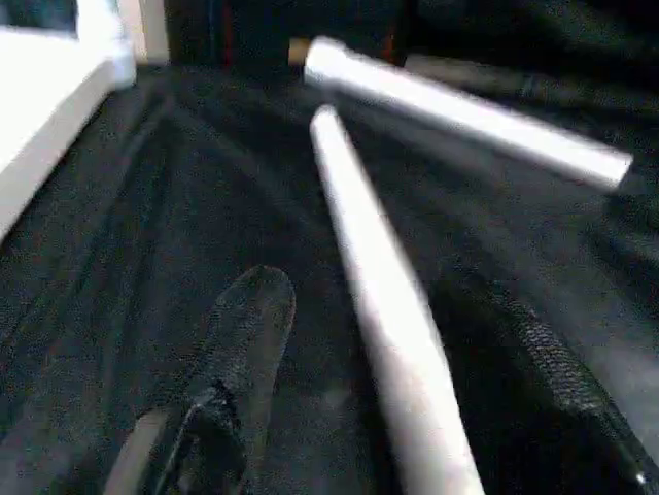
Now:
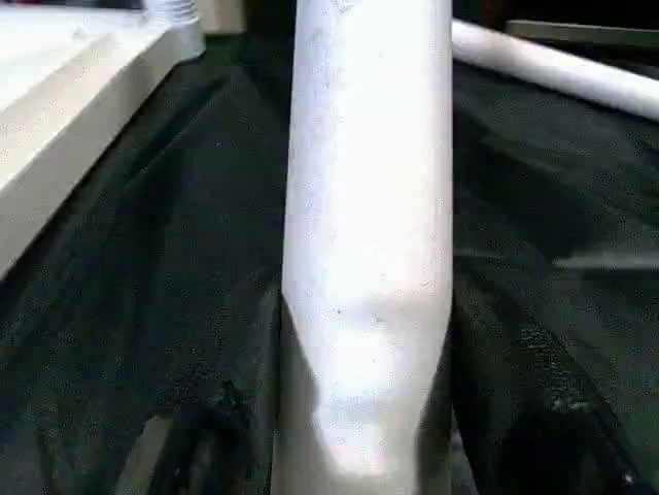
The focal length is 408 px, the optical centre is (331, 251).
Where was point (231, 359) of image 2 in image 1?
on the gripper
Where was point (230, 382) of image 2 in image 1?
on the gripper
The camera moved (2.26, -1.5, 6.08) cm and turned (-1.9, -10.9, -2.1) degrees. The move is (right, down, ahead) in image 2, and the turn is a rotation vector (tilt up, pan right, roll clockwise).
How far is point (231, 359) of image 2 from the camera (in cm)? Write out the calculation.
In image 1: it moves with the camera, so can't triangulate
Depth ≈ 7.2 cm
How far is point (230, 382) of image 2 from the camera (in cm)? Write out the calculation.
In image 1: it moves with the camera, so can't triangulate
Depth ≈ 6.8 cm
